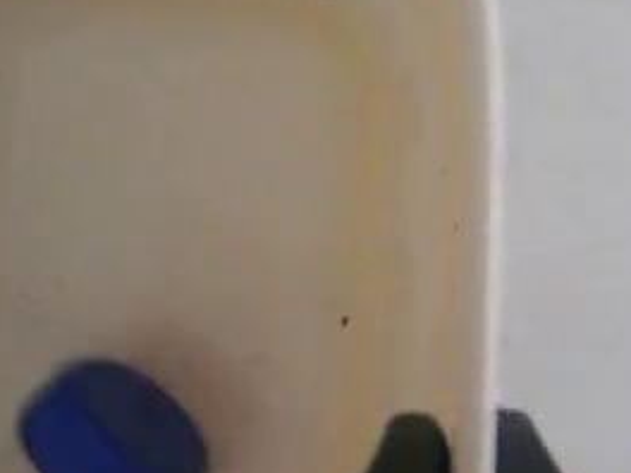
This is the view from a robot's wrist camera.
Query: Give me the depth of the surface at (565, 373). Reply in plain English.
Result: Along the camera's viewing axis, the surface at (565, 373) is 11.2 inches out.
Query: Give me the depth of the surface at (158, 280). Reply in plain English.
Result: Along the camera's viewing axis, the surface at (158, 280) is 9.9 inches out.
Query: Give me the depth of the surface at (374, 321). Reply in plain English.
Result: Along the camera's viewing axis, the surface at (374, 321) is 10.2 inches out.
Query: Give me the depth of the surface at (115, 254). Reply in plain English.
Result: Along the camera's viewing axis, the surface at (115, 254) is 9.8 inches out.
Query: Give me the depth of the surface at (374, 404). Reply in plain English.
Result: Along the camera's viewing axis, the surface at (374, 404) is 10.3 inches out.
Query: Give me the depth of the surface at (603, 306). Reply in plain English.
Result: Along the camera's viewing axis, the surface at (603, 306) is 11.2 inches out.
